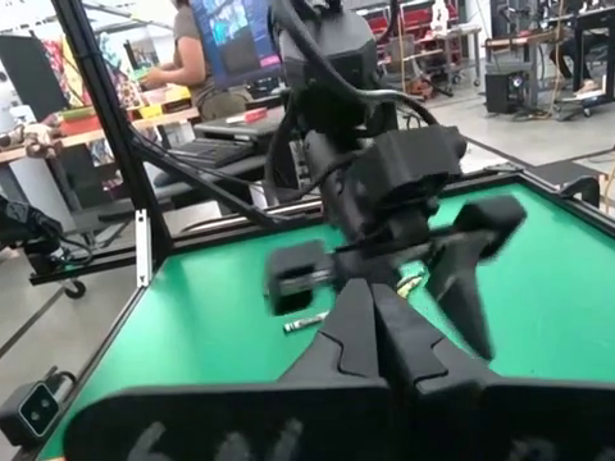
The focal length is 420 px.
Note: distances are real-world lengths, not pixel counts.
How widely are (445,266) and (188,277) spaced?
61.3 centimetres

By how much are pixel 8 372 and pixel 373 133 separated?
2.974 m

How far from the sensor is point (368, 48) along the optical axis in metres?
0.271

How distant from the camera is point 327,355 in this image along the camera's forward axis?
0.069 meters

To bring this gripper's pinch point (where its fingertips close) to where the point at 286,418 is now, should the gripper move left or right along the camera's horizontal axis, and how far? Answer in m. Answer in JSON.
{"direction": "left", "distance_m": 0.019}

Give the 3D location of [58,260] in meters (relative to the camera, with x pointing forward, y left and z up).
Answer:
(0.948, 0.545, -0.066)

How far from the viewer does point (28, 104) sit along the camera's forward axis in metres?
3.323

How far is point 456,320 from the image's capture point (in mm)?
279

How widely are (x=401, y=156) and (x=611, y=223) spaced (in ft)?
1.771

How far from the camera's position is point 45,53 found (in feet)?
11.169

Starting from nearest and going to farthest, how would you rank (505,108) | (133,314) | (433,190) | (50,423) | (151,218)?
1. (433,190)
2. (50,423)
3. (133,314)
4. (151,218)
5. (505,108)

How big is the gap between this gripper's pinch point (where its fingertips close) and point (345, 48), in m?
0.212

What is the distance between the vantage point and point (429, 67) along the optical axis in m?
5.818

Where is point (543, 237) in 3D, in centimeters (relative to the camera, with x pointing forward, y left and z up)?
(63.5, -37.1, -1.1)

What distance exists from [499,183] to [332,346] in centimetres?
92.1

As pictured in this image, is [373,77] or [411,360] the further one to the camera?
[373,77]

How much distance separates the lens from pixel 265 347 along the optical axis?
21.37 inches

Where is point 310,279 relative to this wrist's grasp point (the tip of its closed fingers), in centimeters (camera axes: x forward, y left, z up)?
(15.2, 1.5, -1.1)

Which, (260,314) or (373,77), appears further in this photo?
(260,314)

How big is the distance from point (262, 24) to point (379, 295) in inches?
59.19

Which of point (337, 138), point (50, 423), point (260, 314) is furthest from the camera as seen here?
point (260, 314)

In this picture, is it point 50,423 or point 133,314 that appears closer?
point 50,423

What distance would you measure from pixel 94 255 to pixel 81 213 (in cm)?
293.8

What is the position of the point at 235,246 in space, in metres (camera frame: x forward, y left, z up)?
(0.895, 0.151, -0.034)

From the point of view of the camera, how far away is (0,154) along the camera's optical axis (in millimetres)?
2778

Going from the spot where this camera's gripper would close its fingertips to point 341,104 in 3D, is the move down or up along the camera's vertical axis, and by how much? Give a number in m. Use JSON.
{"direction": "up", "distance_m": 0.105}

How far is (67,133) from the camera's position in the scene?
2.899 meters
